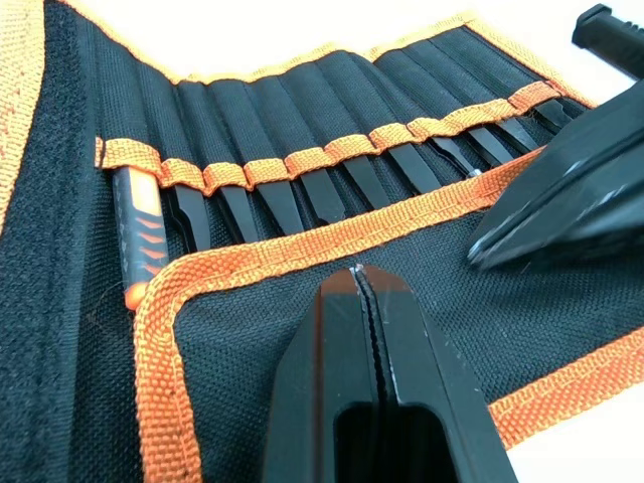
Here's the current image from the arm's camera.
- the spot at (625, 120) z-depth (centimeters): 9.7
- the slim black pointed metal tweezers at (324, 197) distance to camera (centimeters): 12.1
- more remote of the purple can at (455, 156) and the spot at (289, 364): not in frame
